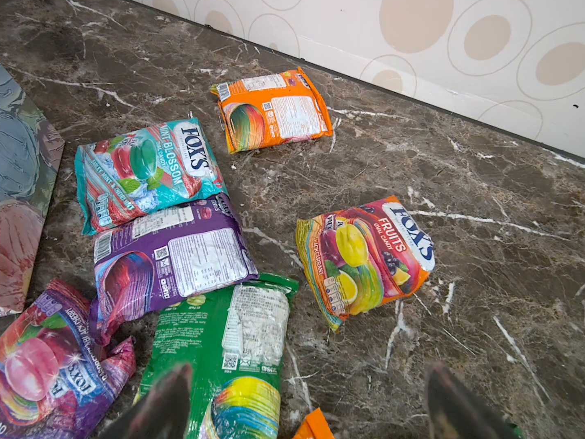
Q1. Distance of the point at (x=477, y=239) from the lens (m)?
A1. 0.347 m

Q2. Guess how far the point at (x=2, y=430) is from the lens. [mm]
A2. 208 mm

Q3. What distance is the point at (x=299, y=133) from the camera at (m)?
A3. 0.386 m

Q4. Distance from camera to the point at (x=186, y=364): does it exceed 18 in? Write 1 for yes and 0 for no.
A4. 0

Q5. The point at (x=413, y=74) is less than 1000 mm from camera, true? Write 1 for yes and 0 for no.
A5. 1

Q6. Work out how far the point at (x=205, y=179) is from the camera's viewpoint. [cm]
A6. 31.9 cm

